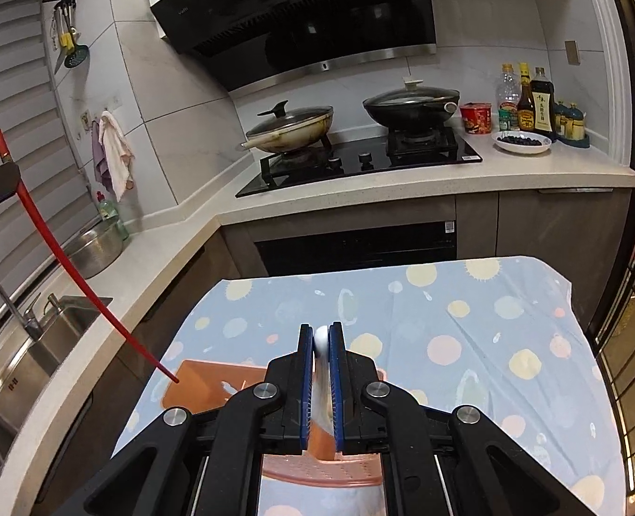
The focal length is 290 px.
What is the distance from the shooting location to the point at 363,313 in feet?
1.426

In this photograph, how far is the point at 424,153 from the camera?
79.7cm

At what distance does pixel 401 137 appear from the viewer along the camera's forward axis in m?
0.868

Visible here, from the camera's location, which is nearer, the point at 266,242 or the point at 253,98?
the point at 266,242

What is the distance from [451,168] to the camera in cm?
67.5

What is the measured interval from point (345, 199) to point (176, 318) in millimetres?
523

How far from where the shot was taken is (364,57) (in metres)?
0.917

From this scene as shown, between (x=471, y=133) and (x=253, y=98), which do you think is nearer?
(x=471, y=133)

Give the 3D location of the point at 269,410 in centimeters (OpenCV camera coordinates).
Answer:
(-1.3, 3.9, 6.7)

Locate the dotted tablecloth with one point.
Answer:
(485, 322)

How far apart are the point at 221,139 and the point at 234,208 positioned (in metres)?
0.466

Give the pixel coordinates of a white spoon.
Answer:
(321, 336)

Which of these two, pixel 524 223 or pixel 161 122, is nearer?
pixel 524 223

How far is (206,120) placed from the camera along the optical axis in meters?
1.002

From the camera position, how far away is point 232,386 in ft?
0.818

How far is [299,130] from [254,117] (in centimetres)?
49.3

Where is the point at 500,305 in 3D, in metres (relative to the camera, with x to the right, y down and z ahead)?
(0.271, 0.069, 0.367)

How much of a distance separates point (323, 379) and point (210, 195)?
3.337ft

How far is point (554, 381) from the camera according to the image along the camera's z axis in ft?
0.790
